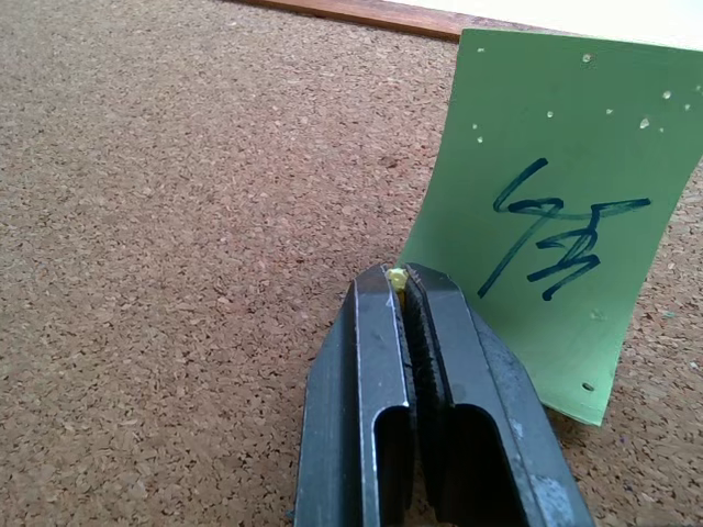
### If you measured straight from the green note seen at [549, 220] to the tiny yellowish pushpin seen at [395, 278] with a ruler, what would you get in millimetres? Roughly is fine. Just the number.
35

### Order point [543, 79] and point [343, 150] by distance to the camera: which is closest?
point [543, 79]

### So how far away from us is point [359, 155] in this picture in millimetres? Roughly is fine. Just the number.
137

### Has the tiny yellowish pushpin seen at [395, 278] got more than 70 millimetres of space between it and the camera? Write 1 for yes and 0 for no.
1

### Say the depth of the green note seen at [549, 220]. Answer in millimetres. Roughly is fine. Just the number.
93

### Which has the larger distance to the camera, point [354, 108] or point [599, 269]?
point [354, 108]

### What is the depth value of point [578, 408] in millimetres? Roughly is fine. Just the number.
86

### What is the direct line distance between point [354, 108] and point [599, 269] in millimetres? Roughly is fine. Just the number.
96

